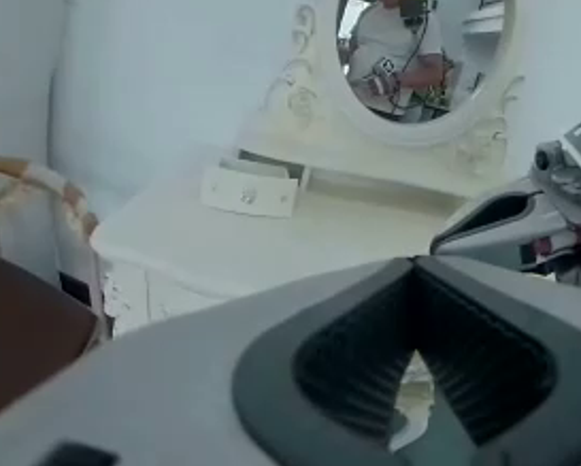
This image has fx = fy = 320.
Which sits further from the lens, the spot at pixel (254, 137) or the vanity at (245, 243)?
The spot at pixel (254, 137) is further away.
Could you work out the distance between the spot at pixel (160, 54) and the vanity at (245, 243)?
That's roughly 60.0 centimetres.
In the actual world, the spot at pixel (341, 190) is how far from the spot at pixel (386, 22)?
About 46.7 centimetres, straight-line.
